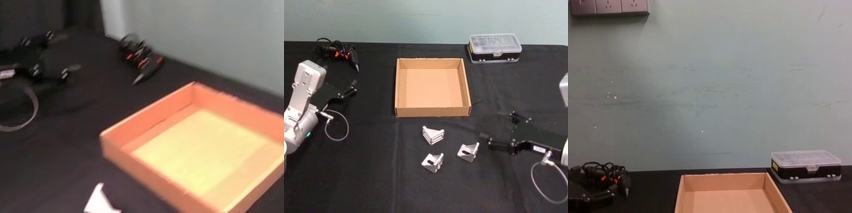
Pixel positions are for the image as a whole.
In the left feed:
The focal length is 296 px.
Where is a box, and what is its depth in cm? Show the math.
Location: (208, 146)
Opposite edges: (154, 102), (270, 187)
Apparent size = √((270 - 154)² + (187 - 102)²) = 144 px
Physical size ≈ 20.5 cm
Distance = focal length × physical size / apparent size = 296 × 20.5 / 144 = 42.1 cm
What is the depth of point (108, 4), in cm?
113.0
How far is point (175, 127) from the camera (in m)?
0.472
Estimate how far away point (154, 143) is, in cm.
44.7
